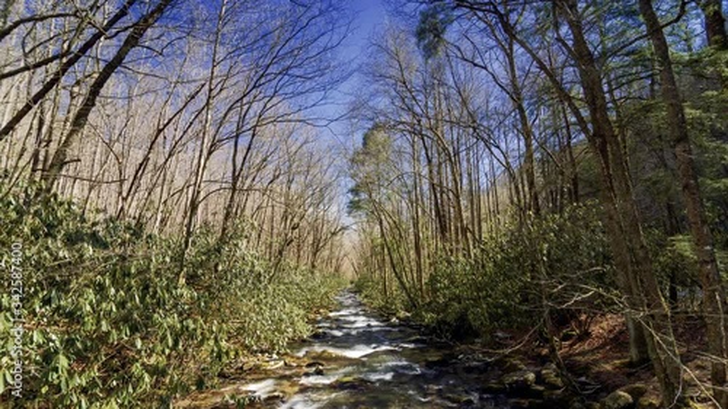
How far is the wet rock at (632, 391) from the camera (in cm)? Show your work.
Endpoints: (619, 389), (647, 389)
Physical span ~ 40.8 cm
Span in the image = 647 - 619 = 28 px
Focal length ~ 380 px
Depth = focal length * physical span / span in the image = 380 * 40.8 / 28 = 553.7 cm
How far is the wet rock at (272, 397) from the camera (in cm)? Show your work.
Endpoints: (263, 399), (285, 396)
Physical span ~ 39.8 cm
Span in the image = sqrt((285 - 263)**2 + (399 - 396)**2) = 22 px
Depth = focal length * physical span / span in the image = 380 * 39.8 / 22 = 687.5 cm
